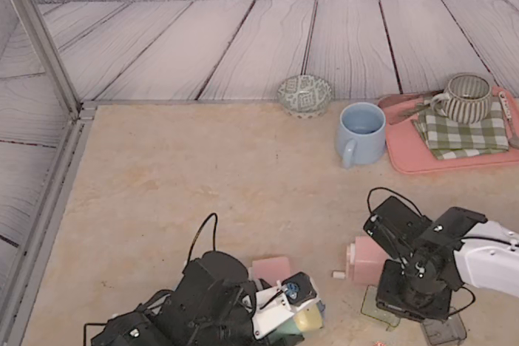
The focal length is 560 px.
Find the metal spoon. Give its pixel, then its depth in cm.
(517, 144), 114.4 cm
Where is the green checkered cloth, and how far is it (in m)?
(445, 139), 1.147 m
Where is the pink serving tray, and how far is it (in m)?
(406, 152), 1.140 m
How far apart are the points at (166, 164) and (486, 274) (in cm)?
72.8
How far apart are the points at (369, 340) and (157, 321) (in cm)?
40.8
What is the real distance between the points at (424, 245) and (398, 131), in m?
0.566
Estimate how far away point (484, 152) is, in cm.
112.8
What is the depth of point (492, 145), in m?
1.132
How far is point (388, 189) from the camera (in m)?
0.780
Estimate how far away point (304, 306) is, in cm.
66.6
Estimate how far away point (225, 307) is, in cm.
60.8
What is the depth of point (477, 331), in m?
0.903
